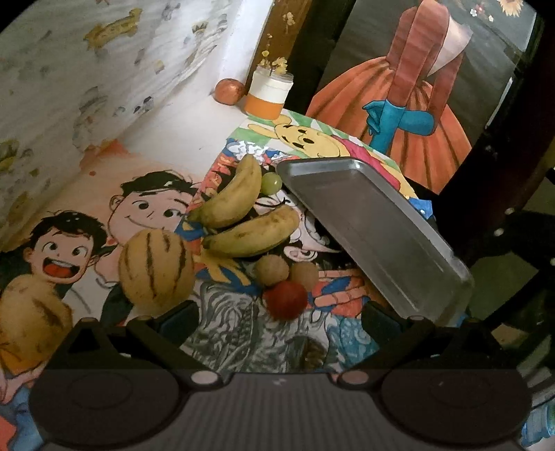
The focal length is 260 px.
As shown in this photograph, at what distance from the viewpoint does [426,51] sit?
51.6 cm

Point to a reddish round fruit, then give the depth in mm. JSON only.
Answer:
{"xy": [229, 91], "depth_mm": 454}

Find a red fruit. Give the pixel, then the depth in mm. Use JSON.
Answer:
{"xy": [286, 300], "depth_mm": 176}

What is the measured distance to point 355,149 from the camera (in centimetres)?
52.2

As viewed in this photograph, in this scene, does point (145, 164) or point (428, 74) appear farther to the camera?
point (428, 74)

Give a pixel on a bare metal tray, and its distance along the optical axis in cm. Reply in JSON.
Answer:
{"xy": [375, 228], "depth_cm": 31.5}

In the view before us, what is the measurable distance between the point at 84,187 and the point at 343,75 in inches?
28.67

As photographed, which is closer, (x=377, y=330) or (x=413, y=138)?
(x=377, y=330)

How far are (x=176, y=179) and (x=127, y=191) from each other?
0.057 m

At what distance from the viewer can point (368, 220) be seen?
0.324 metres

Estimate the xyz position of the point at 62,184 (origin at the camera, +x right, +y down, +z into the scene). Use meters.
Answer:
(-0.193, -0.050, 0.164)

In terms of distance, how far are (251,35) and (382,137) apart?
1.700 feet

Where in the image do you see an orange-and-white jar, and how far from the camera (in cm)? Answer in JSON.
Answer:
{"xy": [269, 93], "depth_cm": 43.1}

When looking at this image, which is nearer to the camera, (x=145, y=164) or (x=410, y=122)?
(x=145, y=164)

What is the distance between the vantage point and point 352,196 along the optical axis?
35.1cm

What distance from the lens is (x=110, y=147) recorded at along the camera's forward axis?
23.1cm

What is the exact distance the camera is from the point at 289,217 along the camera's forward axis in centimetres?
22.8

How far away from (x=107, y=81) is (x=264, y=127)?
12.80 inches

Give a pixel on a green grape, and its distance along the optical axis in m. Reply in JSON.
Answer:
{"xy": [271, 183], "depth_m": 0.287}

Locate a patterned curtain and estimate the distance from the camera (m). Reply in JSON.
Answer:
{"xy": [87, 86], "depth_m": 0.135}

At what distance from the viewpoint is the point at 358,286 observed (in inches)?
9.41

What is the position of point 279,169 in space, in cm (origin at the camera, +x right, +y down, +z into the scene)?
(0.0, -9.1, 32.2)

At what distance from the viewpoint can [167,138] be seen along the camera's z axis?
31.0cm
